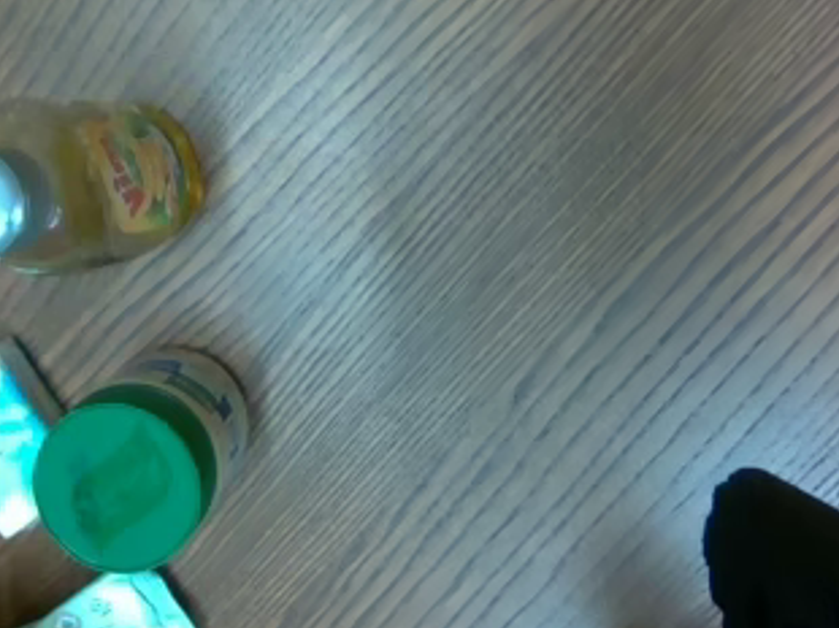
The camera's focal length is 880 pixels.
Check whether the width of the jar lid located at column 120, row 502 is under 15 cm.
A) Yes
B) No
A)
